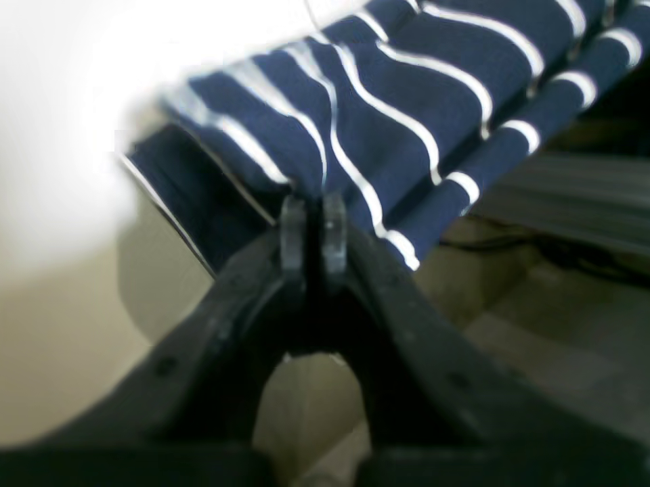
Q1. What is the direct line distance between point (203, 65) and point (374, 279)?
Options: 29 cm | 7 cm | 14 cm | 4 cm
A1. 14 cm

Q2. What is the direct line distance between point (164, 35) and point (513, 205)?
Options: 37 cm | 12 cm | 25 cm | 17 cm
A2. 37 cm

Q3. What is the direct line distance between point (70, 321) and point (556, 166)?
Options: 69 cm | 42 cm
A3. 42 cm

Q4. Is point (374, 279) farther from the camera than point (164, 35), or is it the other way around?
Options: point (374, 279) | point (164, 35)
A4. point (164, 35)

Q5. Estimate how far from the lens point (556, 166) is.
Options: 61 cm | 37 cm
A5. 37 cm

